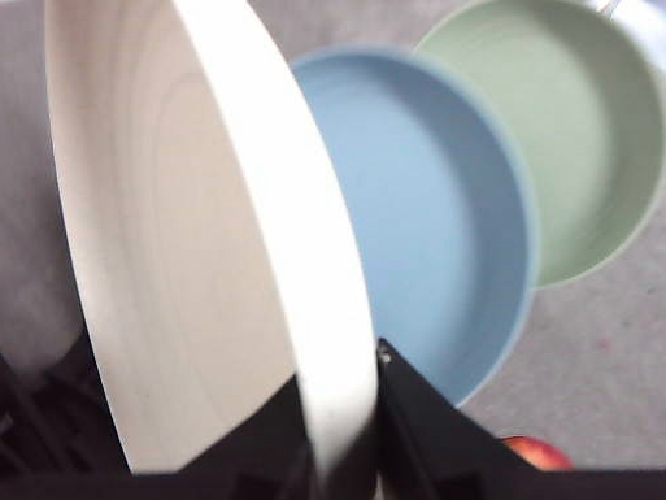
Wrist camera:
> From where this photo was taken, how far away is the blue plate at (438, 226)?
Close to 29.2 centimeters.
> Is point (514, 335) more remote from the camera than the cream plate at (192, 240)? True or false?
True
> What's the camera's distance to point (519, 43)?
Roughly 38.4 centimeters from the viewpoint.
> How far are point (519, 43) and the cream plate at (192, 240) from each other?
Roughly 28.9 centimeters.
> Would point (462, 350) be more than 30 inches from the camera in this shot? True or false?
False
